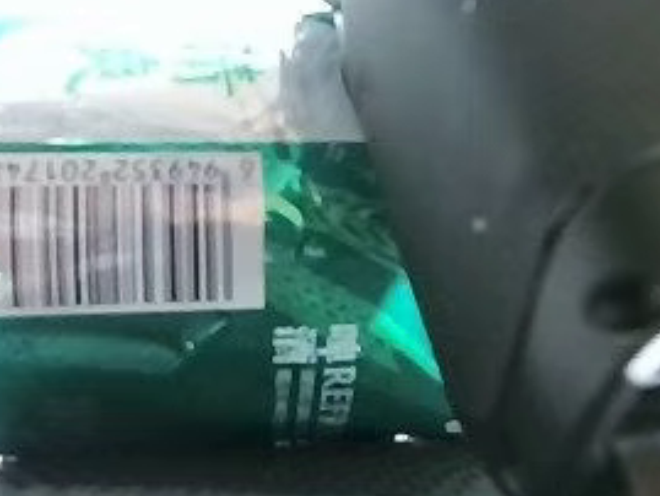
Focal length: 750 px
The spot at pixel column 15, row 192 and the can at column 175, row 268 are 1.7 cm apart.
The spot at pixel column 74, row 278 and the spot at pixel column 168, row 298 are 0.9 cm apart.
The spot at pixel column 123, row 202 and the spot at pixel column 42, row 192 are 0.8 cm apart.
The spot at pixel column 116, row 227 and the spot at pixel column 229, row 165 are 1.2 cm apart.
